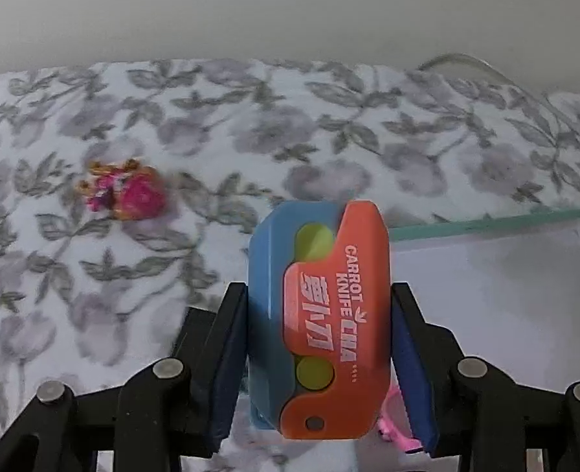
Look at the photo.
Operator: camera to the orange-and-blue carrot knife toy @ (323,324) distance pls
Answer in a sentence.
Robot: From where the picture was taken, the orange-and-blue carrot knife toy @ (323,324) is about 4.2 in away.
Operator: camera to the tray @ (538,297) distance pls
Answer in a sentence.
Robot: From where the picture was taken, the tray @ (538,297) is about 10.7 in away.
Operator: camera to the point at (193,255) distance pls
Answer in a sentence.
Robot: From where the picture was taken, the point at (193,255) is about 12.2 in away.
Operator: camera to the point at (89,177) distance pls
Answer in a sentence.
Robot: From where the picture was taken, the point at (89,177) is about 13.8 in away.
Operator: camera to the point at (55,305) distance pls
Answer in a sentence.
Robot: From where the picture was taken, the point at (55,305) is about 11.5 in away.
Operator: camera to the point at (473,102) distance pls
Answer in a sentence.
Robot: From where the picture was taken, the point at (473,102) is about 14.8 in away.
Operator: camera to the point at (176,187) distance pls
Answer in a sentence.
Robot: Measured from the camera, the point at (176,187) is 13.4 in away.
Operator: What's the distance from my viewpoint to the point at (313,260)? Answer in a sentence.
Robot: Along the camera's viewing axis, the point at (313,260) is 4.4 in out.
